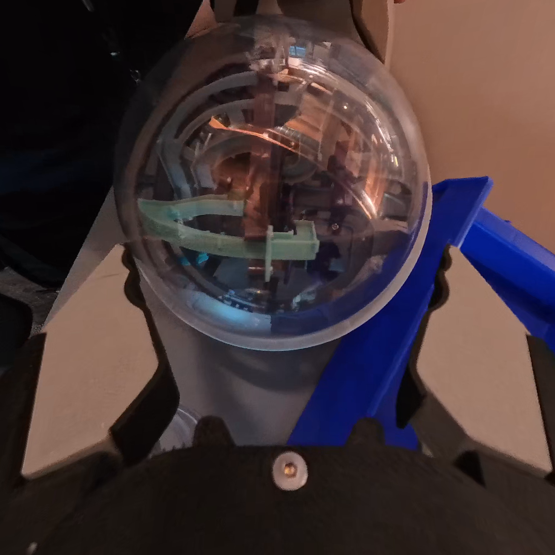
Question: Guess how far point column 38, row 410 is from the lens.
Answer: 66 mm

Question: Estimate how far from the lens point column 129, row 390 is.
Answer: 69 mm

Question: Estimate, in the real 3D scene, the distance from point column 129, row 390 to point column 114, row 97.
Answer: 369 mm

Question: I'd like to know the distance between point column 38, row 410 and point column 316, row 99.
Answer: 122 mm

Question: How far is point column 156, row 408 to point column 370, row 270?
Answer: 88 mm

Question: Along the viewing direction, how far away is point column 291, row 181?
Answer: 111 mm

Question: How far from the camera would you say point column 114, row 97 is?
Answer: 327 mm

